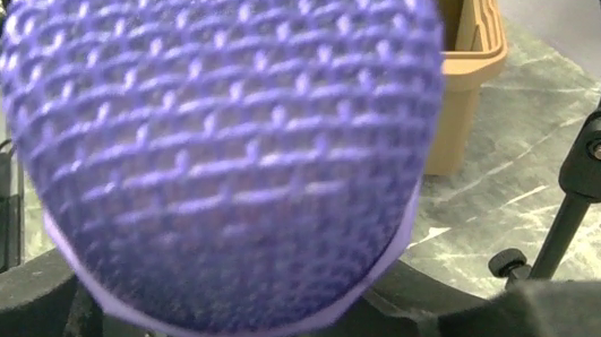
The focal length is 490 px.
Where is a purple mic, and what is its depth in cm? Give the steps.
Pixel: (222, 80)
Edges: (6, 110), (439, 110)
Size in the image = 439 - 6 = 433 px
True size ≈ 5.7 cm
Depth = focal length · true size / size in the image = 490 · 5.7 / 433 = 6.5 cm
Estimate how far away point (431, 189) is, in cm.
52.1
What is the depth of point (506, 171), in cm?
51.8
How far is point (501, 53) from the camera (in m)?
0.392
